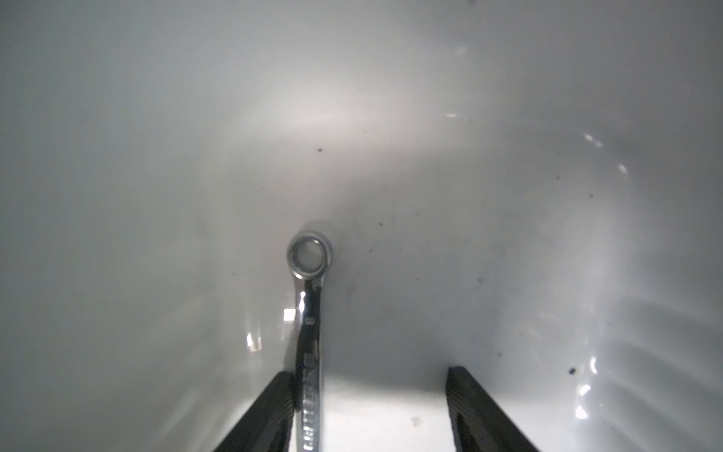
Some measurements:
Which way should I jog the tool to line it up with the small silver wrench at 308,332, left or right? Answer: Left.
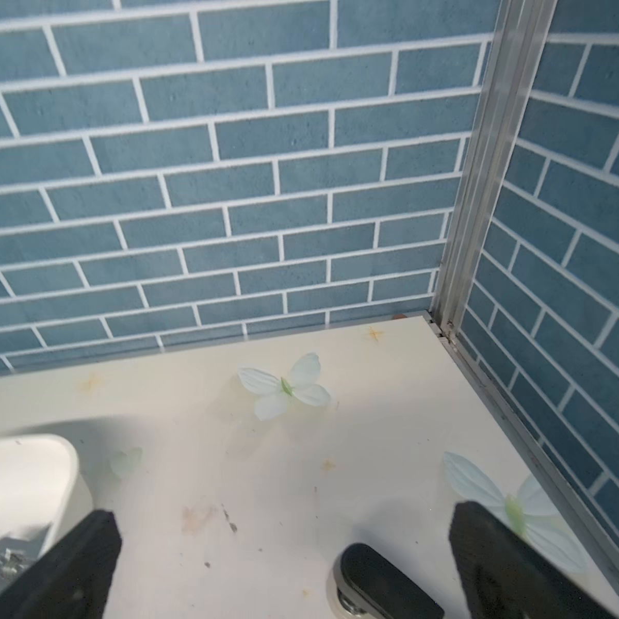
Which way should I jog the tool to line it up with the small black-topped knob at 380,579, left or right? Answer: Right.
